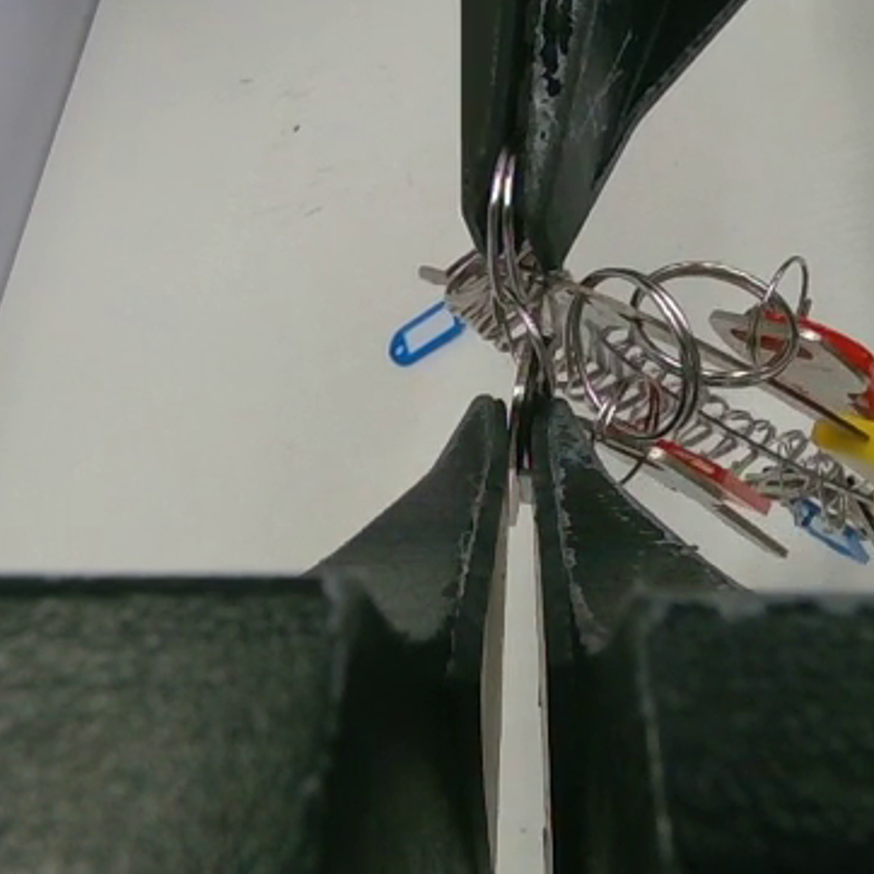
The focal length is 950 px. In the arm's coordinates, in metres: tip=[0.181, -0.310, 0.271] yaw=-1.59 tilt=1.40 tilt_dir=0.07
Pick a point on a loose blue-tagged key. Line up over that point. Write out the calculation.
Loose blue-tagged key: pixel (426, 334)
Where the gripper would land: (843, 651)
Error right in the picture ~ -0.187 m
Error up in the picture ~ 0.166 m
Picture right, in the arm's axes = (cos(yaw), sin(yaw)) = (cos(-1.59), sin(-1.59)) = (-0.019, -1.000)
Picture up, in the arm's axes = (-sin(yaw), cos(yaw)) = (1.000, -0.019)
Move = error right * picture right + error up * picture up = -0.187 * (-0.019, -1.000) + 0.166 * (1.000, -0.019) = (0.170, 0.184) m
Goal = tip + move = (0.181, -0.310) + (0.170, 0.184) = (0.351, -0.126) m
Distance to move = sqrt(0.170**2 + 0.184**2) = 0.251 m
Lined up before moving (within 0.02 m)? 0.251 >= 0.02, so no
